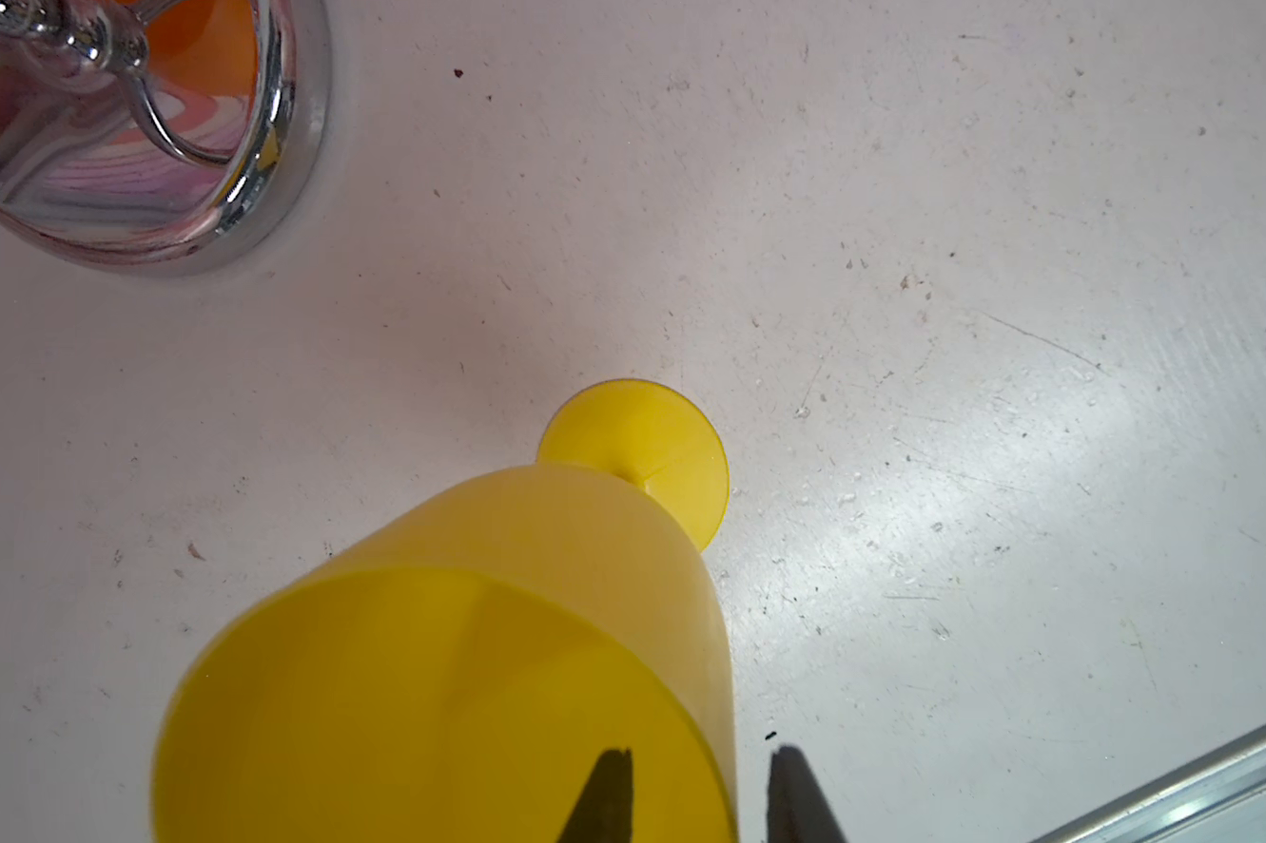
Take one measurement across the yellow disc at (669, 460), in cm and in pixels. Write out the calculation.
Actual size ≈ 7.0 cm
Endpoints: (565, 403), (728, 493)
Apparent size = sqrt((728 - 565)^2 + (493 - 403)^2) = 186 px
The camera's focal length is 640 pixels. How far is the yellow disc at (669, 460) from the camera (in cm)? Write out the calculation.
Distance from the camera = focal length * actual size / apparent size = 640 * 7.0 / 186 = 24.1 cm
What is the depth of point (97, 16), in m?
0.204
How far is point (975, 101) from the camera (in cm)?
21.2
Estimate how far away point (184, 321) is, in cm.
24.6
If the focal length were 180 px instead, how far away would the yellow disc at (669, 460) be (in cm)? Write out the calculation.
Distance from the camera = focal length * actual size / apparent size = 180 * 7.0 / 186 = 6.8 cm
